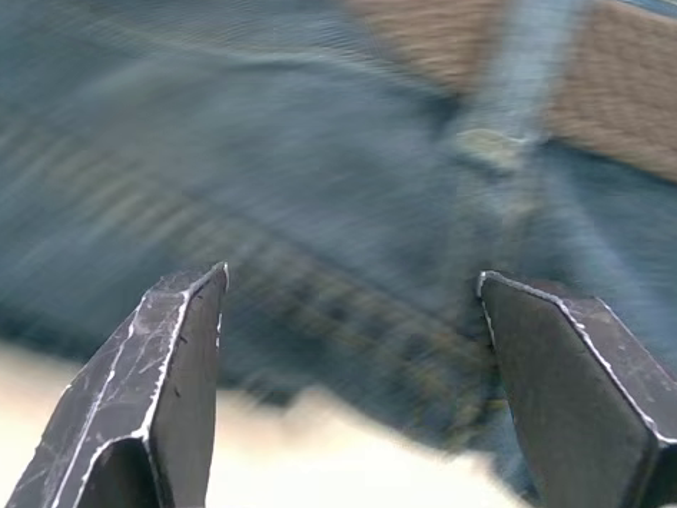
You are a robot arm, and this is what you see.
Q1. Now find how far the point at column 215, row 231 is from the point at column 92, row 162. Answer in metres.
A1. roughly 0.033 metres

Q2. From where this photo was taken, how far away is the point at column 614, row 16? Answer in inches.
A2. roughly 4.4 inches

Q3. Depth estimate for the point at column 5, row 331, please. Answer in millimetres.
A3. roughly 129 millimetres

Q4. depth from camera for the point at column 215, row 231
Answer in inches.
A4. roughly 4.5 inches

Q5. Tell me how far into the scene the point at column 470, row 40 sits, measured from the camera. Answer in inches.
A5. roughly 4.5 inches

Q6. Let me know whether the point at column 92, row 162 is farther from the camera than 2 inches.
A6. yes

